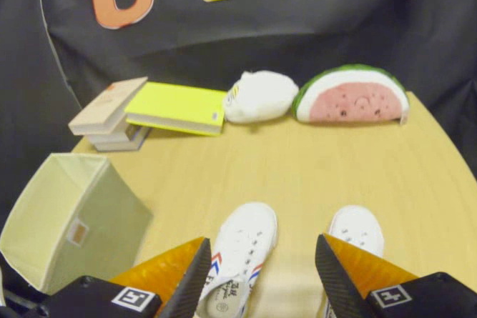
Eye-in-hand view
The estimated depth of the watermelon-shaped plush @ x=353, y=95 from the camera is 17.9 inches.
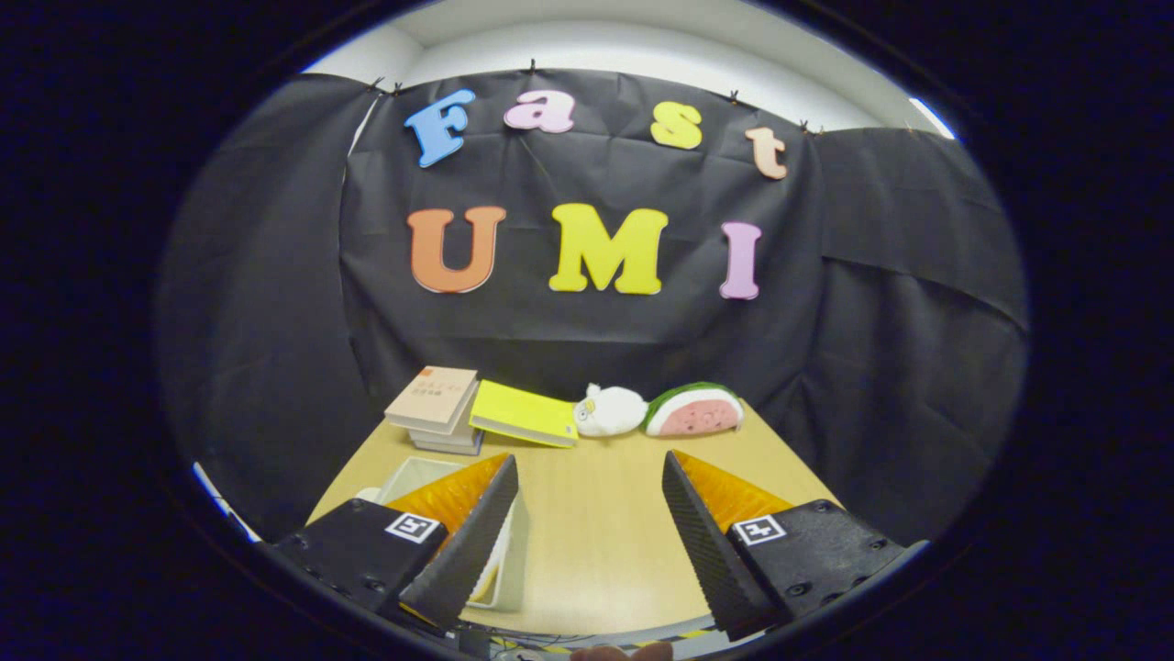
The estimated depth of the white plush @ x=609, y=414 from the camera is 26.1 inches.
